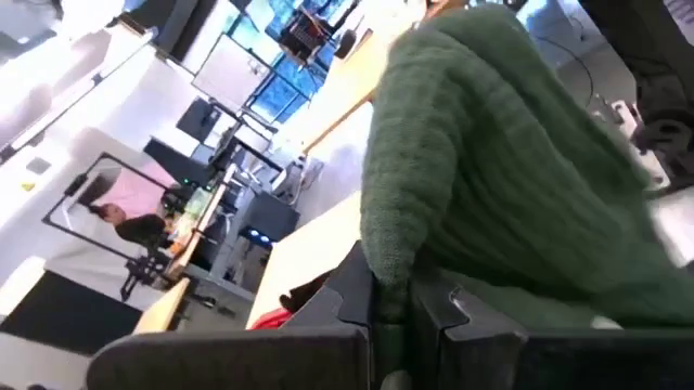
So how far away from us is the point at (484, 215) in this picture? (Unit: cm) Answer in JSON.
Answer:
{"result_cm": 10.2}
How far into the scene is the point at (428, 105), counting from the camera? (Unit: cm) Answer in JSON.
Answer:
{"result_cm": 9.0}
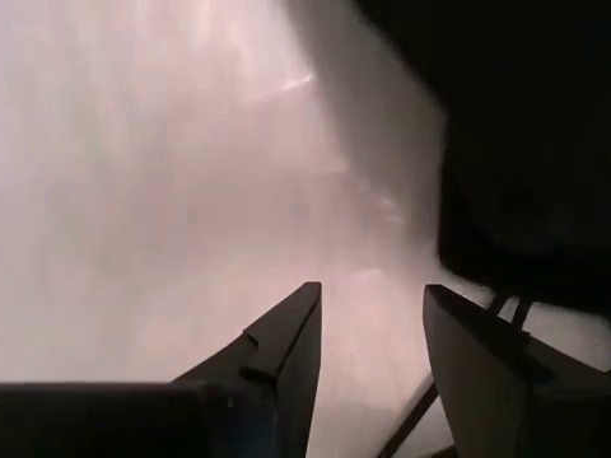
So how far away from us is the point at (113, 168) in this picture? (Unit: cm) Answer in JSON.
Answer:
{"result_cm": 14.2}
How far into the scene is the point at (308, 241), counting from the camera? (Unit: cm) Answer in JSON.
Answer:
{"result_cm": 15.8}
